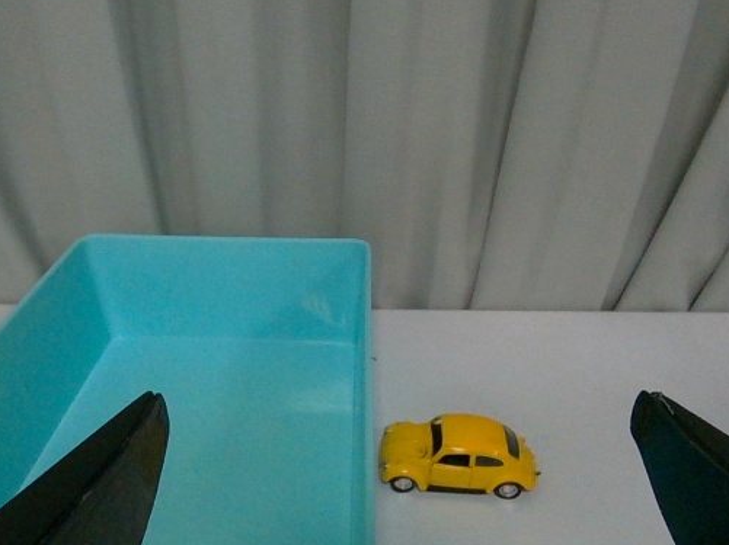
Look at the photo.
Moving straight along its axis, the tool tip reaches the level of the yellow beetle toy located at <460, 454> after 19.1 centimetres.
For the arm to point straight at the yellow beetle toy located at <460, 454>, its up/down shift in the gripper's own frame is 22.1 centimetres down.
The side-to-side move that centers the gripper on the yellow beetle toy located at <460, 454> is 7.0 centimetres to the right.
